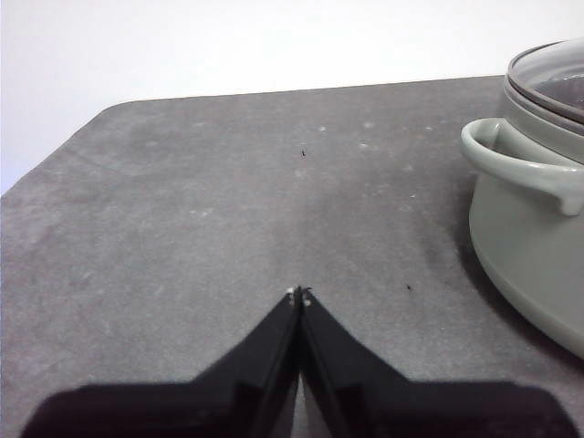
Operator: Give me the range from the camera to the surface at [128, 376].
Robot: Around 0.255 metres
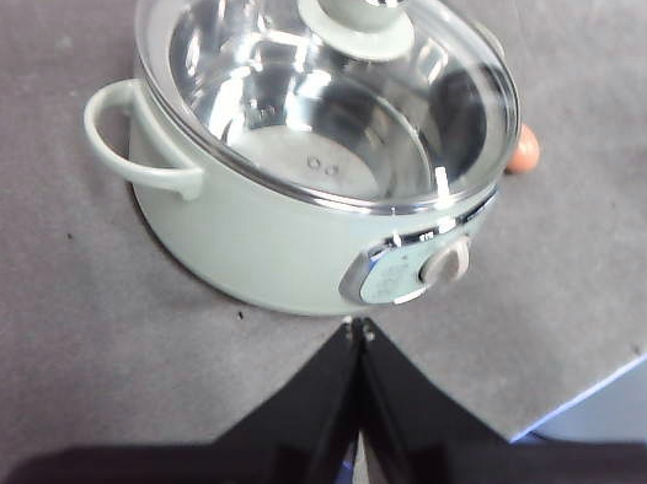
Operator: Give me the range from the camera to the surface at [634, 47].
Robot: Around 0.738 metres
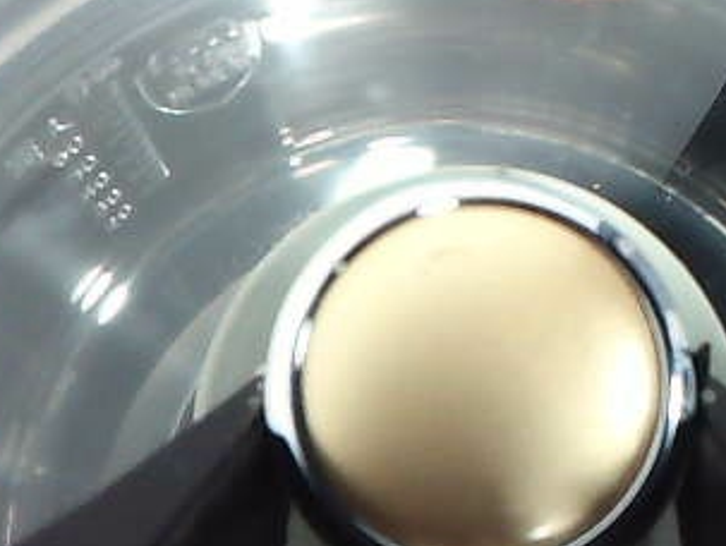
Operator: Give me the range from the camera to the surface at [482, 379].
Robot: Around 0.107 metres
